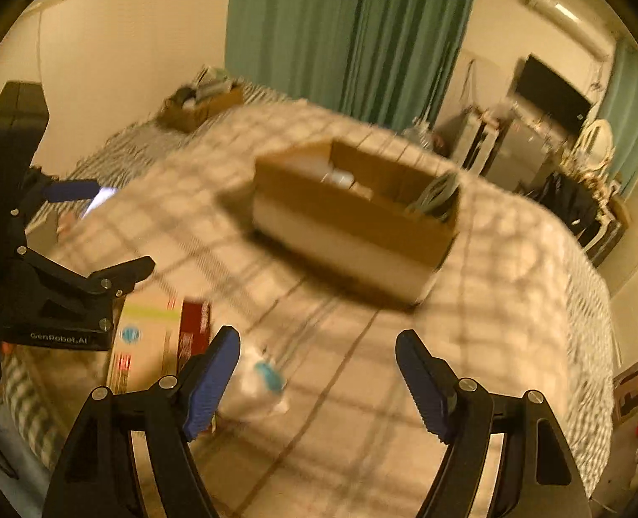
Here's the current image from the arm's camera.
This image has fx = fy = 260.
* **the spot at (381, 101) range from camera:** 2.093 m
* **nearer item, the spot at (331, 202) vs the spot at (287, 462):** The spot at (287, 462)
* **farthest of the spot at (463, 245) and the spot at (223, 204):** The spot at (463, 245)
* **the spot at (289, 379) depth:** 0.180 m
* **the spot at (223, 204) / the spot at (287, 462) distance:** 0.294 m
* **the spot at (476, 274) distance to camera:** 0.316 m
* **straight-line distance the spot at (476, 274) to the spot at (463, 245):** 0.067 m
